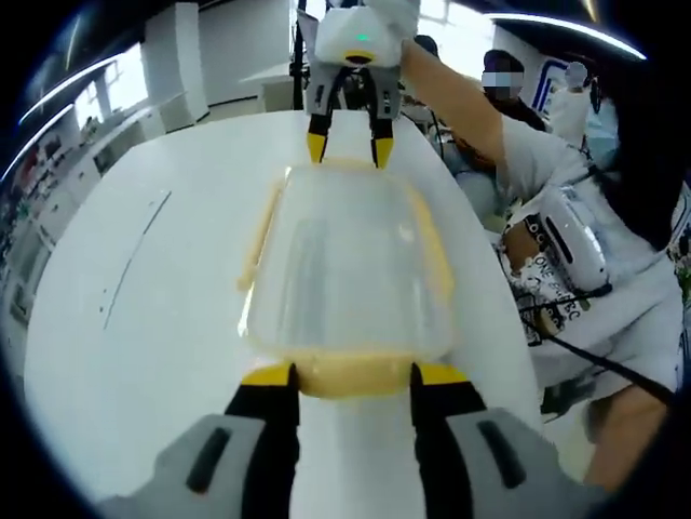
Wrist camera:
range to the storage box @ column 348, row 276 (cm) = 22
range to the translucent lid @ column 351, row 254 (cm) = 23
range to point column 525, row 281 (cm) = 28
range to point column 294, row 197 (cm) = 28
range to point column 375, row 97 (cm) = 20
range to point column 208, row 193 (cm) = 33
